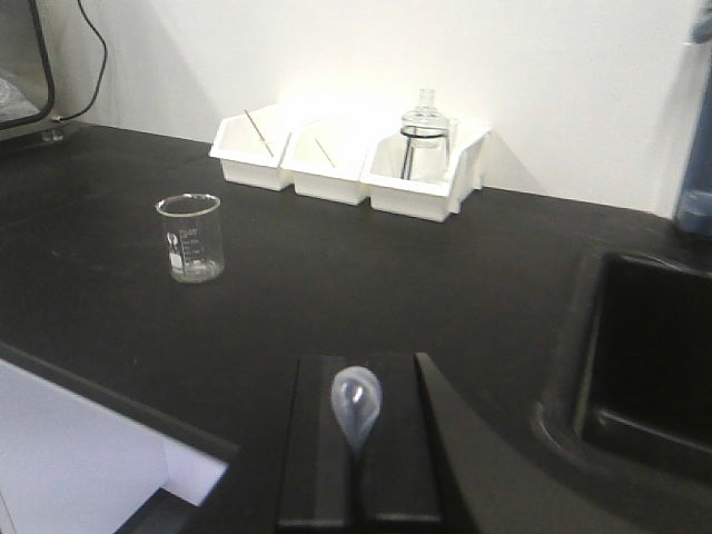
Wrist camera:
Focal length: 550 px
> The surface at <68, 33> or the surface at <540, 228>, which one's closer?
the surface at <540, 228>
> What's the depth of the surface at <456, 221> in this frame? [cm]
90.0 centimeters
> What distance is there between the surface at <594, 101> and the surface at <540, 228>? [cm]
23.9 centimeters
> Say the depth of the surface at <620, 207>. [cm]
96.1 centimeters
